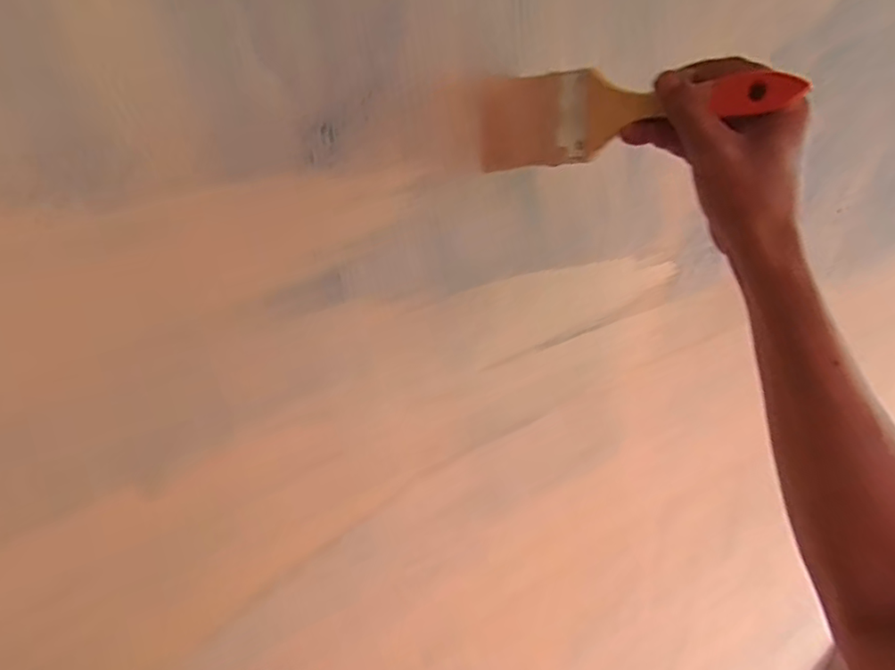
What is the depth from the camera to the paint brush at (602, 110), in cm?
38.0
